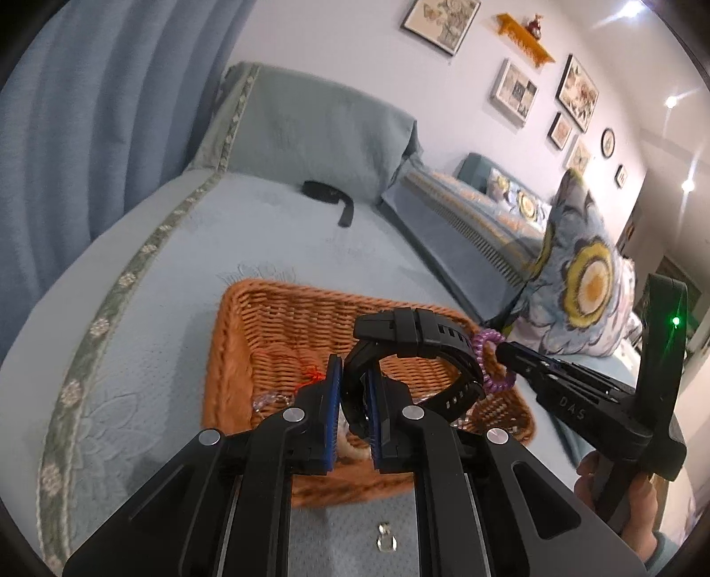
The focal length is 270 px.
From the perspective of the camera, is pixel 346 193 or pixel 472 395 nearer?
pixel 472 395

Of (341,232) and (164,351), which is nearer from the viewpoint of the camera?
(164,351)

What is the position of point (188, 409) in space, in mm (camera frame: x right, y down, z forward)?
(-135, 94, 177)

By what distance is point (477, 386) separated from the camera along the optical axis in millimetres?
114

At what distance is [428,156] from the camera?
1.215m

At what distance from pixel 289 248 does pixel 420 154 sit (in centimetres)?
91.6

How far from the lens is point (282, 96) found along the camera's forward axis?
2.584 ft

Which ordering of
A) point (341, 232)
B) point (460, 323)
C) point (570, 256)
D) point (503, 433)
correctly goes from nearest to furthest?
point (503, 433), point (460, 323), point (570, 256), point (341, 232)

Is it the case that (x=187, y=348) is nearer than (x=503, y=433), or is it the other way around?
(x=503, y=433)

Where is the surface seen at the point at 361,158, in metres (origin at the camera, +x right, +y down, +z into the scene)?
(0.024, -0.524, 0.973)

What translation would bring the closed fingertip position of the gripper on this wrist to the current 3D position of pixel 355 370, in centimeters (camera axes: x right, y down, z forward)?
(0.0, -0.3, -2.1)

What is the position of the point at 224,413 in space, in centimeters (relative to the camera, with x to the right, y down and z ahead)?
(-7.6, 7.0, 13.5)

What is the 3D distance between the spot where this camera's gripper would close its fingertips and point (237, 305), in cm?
13.3

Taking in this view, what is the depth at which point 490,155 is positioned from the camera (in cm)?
126.5

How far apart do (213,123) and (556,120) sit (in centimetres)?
194.4

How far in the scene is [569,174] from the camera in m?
0.355

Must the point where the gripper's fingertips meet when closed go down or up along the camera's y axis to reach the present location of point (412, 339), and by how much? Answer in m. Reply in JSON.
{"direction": "up", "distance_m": 0.018}

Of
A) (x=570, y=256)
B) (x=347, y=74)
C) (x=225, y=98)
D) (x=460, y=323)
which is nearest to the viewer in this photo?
(x=460, y=323)

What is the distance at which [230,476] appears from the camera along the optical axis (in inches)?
2.31

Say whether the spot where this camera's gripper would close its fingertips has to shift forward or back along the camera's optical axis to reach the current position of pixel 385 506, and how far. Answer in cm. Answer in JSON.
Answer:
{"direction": "forward", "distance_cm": 3.8}

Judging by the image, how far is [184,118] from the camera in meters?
0.649

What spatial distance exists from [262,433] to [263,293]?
0.190 meters

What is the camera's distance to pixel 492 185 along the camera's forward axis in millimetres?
1129

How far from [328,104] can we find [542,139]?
4.543 feet

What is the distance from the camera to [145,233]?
350 millimetres

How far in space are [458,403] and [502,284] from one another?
19.20 inches

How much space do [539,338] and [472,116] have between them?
124.4 centimetres
